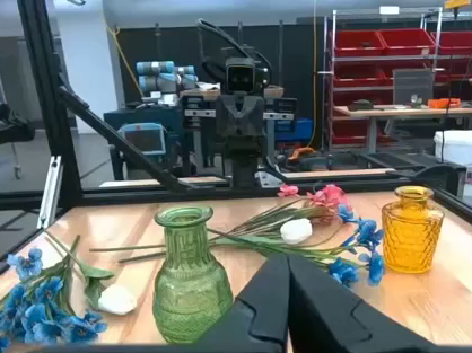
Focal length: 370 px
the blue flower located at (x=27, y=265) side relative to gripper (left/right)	Left
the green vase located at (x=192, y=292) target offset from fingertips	6.3 centimetres left, then 12.3 centimetres down, then 16.8 centimetres forward
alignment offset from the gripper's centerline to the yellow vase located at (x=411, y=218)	17.6 centimetres right, then 11.1 centimetres down
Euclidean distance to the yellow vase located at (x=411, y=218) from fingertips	36.9 centimetres
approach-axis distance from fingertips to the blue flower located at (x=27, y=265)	20.5 centimetres
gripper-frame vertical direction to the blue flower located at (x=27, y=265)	Down
